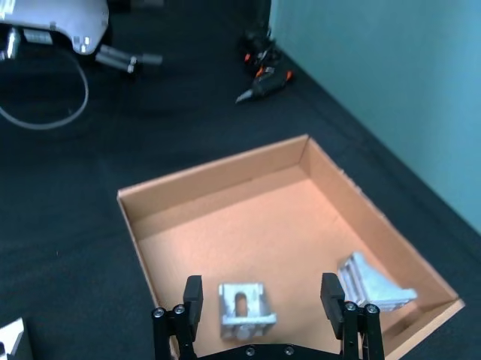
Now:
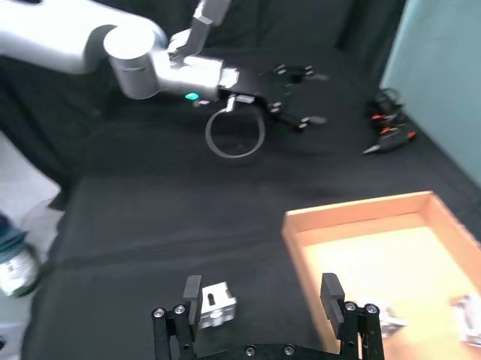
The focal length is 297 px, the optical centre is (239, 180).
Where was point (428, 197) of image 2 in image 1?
[306, 144]
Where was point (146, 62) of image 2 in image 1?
out of view
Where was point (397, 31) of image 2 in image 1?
out of view
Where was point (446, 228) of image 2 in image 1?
[328, 177]
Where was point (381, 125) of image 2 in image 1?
[256, 67]
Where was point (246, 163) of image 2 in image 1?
[78, 134]
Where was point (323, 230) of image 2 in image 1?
[182, 207]
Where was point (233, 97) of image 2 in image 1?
[15, 33]
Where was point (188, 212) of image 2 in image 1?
out of view
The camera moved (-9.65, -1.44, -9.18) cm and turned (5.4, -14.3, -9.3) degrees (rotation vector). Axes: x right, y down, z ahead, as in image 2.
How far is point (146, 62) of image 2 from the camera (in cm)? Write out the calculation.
In image 1: out of view, so can't triangulate
Estimated depth ≈ 37.3 cm
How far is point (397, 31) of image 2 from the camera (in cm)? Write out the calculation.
In image 1: out of view, so can't triangulate
Estimated depth ≈ 90.0 cm
